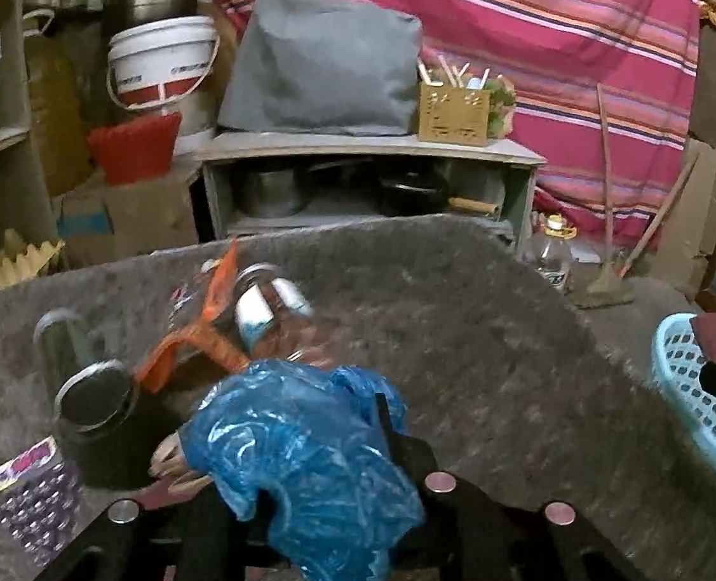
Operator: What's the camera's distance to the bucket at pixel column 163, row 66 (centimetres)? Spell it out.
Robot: seventy-six centimetres
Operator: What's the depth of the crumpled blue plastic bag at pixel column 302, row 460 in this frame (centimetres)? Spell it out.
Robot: seven centimetres
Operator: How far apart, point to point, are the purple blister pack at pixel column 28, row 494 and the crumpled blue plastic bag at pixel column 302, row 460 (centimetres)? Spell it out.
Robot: twenty-six centimetres
